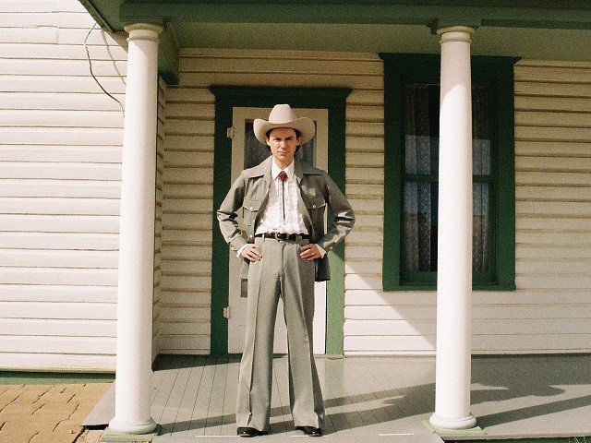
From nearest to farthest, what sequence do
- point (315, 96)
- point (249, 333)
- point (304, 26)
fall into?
point (249, 333) → point (304, 26) → point (315, 96)

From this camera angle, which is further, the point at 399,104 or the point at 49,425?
the point at 399,104

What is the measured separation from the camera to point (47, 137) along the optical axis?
5156 millimetres

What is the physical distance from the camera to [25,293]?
16.8ft

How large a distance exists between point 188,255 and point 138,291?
6.26 ft

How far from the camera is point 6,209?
513 cm

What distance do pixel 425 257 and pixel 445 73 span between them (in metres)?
2.44

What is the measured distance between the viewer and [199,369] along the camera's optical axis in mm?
5203

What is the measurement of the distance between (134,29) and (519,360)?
4.36m

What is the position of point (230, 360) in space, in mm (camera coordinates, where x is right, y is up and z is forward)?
(-586, -1250, 5555)

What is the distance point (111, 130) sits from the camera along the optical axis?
5172 millimetres

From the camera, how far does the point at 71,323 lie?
16.8 ft

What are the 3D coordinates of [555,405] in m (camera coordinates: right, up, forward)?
(1.82, -1.29, 4.31)

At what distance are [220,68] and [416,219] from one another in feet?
7.61

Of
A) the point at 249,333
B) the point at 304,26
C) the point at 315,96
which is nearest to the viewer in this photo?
the point at 249,333

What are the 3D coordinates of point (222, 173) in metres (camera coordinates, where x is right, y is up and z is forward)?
(-0.67, 0.44, 5.65)

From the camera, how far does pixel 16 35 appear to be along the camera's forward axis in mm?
5164

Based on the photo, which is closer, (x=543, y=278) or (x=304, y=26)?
(x=304, y=26)

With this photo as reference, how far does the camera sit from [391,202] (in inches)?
225

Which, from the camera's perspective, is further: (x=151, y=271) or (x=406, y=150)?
(x=406, y=150)

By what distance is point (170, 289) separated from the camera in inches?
221

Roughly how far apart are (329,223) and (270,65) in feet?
5.14

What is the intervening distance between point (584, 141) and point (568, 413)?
2.89m
